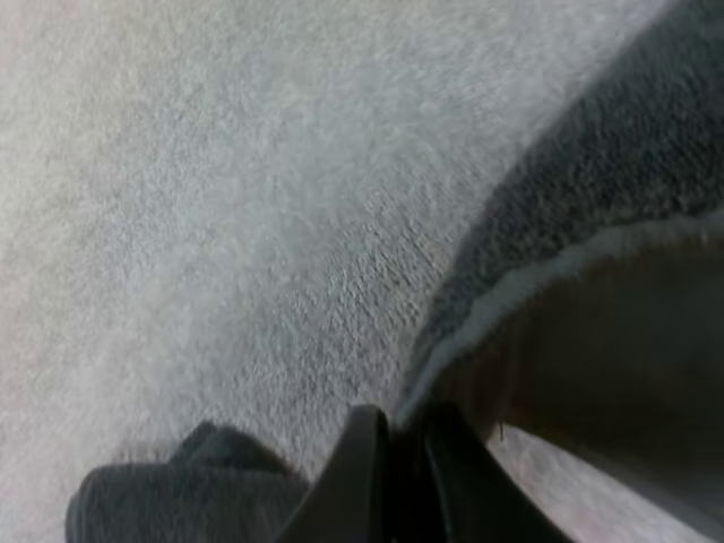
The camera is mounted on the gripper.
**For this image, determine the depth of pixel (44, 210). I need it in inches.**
15.4 inches.

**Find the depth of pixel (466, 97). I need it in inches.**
12.0 inches.

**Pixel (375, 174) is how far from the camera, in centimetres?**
32.2 centimetres.

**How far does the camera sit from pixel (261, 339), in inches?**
13.6 inches.

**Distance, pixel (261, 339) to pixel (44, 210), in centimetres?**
15.5 centimetres.

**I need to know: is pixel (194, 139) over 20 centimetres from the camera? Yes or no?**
Yes.

